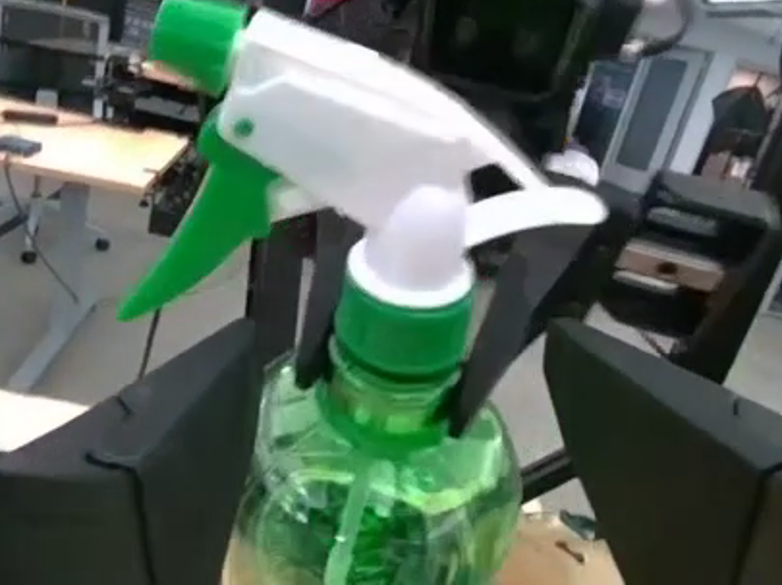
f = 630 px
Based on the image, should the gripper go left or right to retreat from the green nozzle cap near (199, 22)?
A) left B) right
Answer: B
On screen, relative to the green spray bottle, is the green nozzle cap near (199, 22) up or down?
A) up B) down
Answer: A
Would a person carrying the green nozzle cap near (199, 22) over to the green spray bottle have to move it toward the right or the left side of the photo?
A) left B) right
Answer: B
